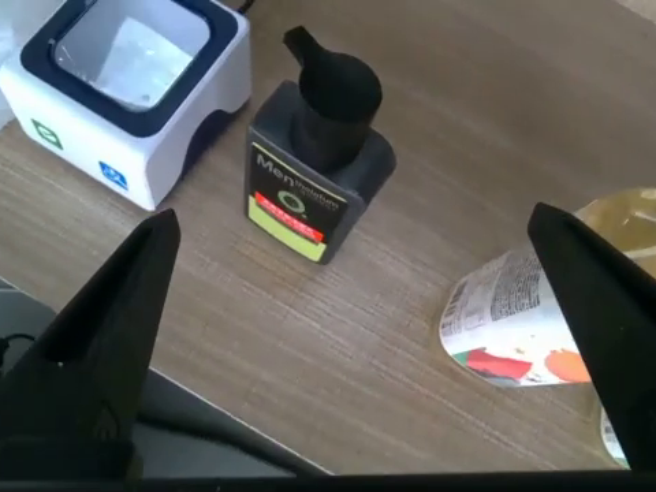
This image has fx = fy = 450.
### Checking: how far is the pump bottle from my camera right now?
Close to 20.1 centimeters.

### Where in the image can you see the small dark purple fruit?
I can't see the small dark purple fruit here.

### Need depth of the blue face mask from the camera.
I can't spot any blue face mask.

